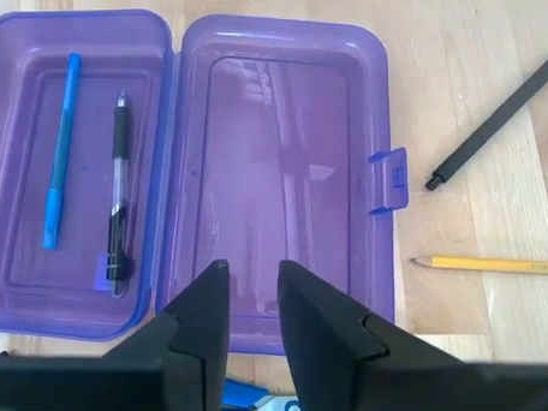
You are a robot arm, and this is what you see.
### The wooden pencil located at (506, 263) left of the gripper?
no

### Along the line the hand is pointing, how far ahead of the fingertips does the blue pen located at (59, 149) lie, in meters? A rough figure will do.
about 0.18 meters

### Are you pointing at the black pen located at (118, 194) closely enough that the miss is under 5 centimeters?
no

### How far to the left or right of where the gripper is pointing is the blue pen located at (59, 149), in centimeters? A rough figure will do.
12 centimeters to the left

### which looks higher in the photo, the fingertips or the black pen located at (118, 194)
the black pen located at (118, 194)

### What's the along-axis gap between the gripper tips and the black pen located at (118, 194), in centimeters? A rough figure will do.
about 16 centimeters

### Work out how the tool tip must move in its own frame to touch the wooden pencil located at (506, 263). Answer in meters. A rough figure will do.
0.17 meters to the right, 0.05 meters down, 0.11 meters forward

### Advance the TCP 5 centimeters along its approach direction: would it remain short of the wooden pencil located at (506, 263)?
yes

